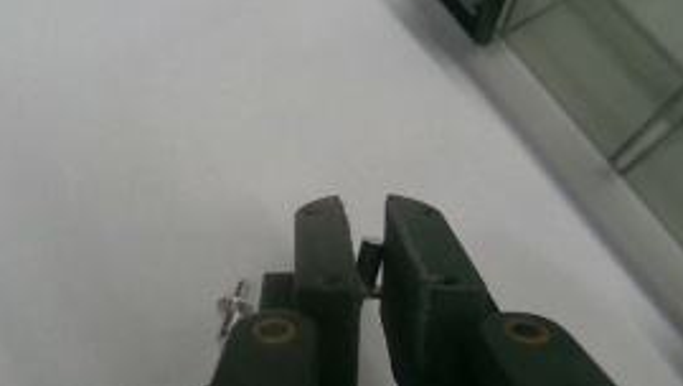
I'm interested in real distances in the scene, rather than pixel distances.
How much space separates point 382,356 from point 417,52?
0.09 meters

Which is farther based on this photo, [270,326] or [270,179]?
[270,179]

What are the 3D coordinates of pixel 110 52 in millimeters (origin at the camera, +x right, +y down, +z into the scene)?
(-70, -42, 164)

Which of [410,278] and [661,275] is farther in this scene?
[661,275]

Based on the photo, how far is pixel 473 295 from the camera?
0.07 meters

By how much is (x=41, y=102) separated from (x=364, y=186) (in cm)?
9.9

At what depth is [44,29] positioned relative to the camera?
16.8 centimetres

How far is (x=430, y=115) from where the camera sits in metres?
0.15

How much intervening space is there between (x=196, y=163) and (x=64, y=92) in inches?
1.91

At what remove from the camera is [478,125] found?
15.0cm

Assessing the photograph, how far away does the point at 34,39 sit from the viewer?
0.17 m

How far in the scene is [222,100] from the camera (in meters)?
0.16

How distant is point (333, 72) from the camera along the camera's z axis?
15.8 cm

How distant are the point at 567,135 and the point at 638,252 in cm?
3.4

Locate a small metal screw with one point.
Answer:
(234, 308)

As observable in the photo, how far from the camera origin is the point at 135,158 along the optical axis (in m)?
0.15

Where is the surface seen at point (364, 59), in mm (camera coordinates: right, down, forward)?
(6, -38, 159)
